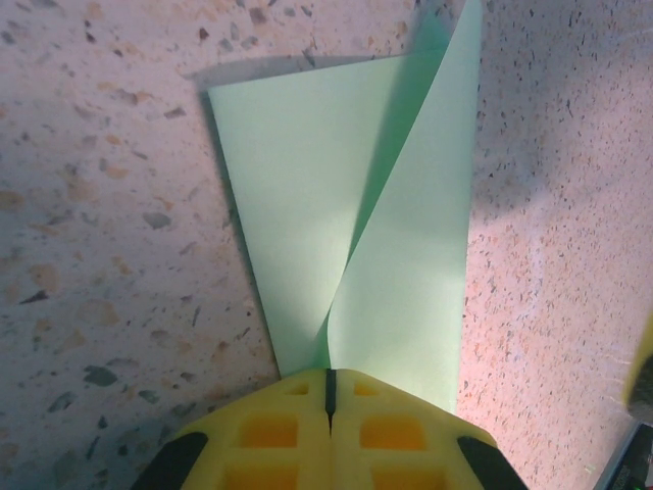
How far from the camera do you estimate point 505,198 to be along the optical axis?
0.142 m

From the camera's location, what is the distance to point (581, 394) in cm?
24.6

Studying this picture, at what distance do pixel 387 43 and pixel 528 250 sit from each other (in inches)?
4.30

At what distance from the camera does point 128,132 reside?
61mm

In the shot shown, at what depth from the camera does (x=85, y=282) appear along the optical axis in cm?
6.0

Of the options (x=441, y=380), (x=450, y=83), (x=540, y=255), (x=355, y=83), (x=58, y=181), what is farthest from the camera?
(x=540, y=255)

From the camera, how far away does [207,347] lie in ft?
0.245

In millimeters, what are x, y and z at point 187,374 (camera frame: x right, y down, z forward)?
(-26, 24, 73)

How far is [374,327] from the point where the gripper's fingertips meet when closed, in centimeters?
2.0

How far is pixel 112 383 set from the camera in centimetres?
6.5

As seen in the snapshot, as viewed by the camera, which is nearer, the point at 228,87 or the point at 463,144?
the point at 228,87

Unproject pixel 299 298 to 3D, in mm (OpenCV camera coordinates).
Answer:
(-6, 12, 87)

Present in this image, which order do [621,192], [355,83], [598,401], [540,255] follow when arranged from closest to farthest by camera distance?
1. [355,83]
2. [540,255]
3. [621,192]
4. [598,401]

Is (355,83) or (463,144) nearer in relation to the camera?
(355,83)

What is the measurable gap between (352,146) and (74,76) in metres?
0.054

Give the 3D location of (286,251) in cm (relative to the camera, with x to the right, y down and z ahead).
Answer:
(-0.8, 0.1, 8.3)

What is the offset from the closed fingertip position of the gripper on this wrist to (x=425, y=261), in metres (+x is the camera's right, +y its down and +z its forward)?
(0.027, -0.029, 0.020)

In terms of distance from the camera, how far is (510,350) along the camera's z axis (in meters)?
0.166

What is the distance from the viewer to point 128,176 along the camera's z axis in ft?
0.202

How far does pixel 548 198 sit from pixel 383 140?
0.107 m

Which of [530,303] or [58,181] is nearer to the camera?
[58,181]

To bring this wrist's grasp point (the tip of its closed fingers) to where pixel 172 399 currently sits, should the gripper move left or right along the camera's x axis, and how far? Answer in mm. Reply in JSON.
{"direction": "left", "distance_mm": 29}

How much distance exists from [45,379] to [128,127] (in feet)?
0.130

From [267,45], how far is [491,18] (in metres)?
0.083

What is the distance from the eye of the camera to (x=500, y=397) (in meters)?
0.166

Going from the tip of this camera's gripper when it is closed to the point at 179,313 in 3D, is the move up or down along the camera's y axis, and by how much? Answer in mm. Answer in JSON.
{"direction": "up", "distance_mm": 22}

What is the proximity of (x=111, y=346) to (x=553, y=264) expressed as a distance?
0.184 m
